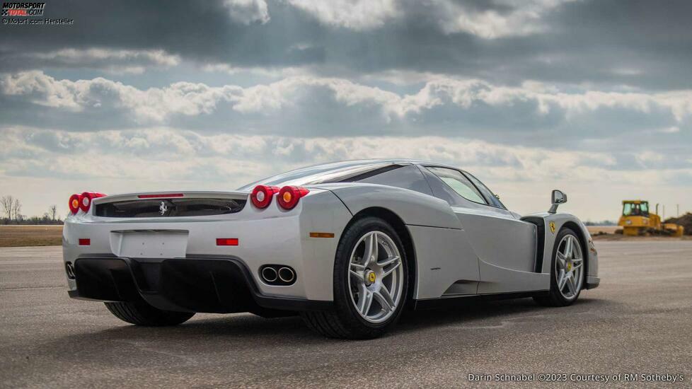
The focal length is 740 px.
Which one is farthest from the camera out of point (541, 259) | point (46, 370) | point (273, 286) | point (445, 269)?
point (541, 259)

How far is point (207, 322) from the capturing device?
5.91 meters

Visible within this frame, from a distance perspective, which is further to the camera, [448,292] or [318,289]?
[448,292]

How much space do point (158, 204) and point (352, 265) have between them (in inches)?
52.4

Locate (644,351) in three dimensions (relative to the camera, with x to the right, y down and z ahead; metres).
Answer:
(1.80, 0.95, 4.45)

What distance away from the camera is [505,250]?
6.27 meters

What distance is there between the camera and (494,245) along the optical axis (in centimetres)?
611

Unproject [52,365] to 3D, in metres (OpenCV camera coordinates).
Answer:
(-1.56, 0.91, 3.91)

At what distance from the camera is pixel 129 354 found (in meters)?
4.29

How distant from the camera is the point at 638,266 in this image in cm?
1437

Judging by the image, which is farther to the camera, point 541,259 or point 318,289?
point 541,259

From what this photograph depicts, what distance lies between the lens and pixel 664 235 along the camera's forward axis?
45.2 m

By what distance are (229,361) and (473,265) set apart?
94.0 inches

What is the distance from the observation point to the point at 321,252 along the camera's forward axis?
14.6 ft

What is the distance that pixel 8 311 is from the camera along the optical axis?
6.39 metres

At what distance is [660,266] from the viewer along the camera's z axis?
567 inches

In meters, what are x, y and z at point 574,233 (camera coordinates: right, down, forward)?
(2.29, 0.39, 7.39)

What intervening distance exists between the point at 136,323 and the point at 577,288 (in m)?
4.27

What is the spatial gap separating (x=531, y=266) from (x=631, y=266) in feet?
28.4

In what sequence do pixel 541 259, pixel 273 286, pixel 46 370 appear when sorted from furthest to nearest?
pixel 541 259 → pixel 273 286 → pixel 46 370

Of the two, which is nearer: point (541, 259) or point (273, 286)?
point (273, 286)

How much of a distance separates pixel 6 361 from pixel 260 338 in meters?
1.58

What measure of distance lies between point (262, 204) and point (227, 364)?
1006mm
